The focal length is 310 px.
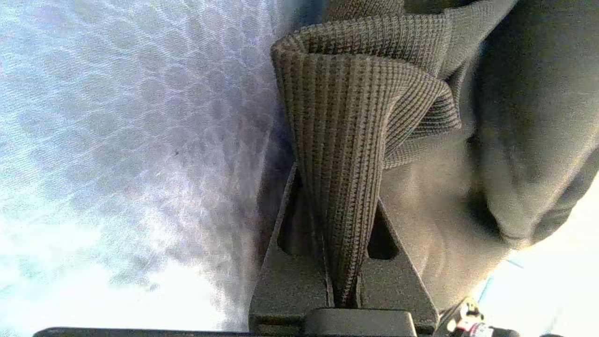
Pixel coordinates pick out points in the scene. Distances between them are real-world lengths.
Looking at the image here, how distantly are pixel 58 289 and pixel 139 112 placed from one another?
0.180 ft

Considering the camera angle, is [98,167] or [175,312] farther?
[175,312]

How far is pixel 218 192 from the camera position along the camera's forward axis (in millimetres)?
111

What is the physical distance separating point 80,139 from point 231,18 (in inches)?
2.11

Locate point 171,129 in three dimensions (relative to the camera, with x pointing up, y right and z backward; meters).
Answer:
(0.012, -0.037, -0.091)

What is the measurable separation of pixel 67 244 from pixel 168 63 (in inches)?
2.22

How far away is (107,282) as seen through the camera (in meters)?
0.095

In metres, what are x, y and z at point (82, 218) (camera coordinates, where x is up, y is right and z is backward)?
(-0.013, -0.059, -0.083)

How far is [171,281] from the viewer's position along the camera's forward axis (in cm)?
11.1

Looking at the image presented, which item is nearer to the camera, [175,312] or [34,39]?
[34,39]

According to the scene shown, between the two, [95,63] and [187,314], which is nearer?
[95,63]

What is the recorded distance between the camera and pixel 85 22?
0.230 ft

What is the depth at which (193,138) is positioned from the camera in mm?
97

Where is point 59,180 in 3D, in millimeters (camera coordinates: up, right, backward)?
(-2, -60, -77)

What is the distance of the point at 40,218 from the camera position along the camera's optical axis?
0.252 ft

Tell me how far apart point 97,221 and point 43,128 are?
28mm

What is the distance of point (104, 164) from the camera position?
82mm

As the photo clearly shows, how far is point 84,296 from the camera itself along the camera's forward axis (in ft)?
0.298

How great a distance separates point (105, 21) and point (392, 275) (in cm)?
9.3

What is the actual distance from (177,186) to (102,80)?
3.7cm

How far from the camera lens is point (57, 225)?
3.15 inches
